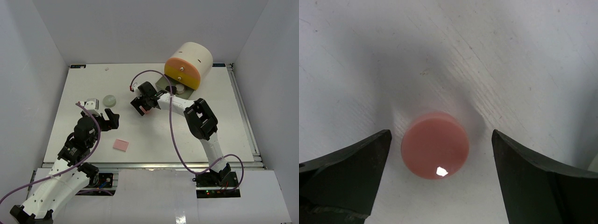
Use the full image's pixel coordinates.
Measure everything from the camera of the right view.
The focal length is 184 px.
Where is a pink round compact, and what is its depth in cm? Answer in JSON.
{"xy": [435, 145], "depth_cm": 14.6}
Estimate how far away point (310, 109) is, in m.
0.14
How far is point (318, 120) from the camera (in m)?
0.15
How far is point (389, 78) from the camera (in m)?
0.14
